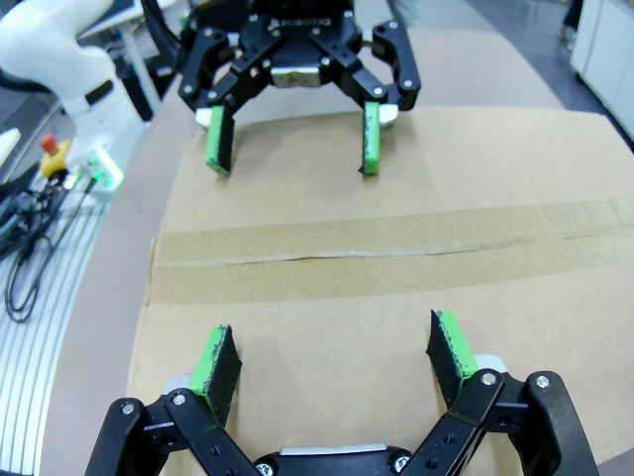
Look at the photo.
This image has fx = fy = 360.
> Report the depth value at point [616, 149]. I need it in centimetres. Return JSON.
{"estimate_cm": 20.9}
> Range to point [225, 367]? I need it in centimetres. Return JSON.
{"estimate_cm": 12.5}
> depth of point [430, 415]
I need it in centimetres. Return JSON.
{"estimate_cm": 13.4}
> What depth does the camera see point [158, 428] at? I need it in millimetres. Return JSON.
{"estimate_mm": 91}
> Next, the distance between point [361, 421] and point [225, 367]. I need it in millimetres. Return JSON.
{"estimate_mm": 60}
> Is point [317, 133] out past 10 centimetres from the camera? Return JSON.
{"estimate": true}
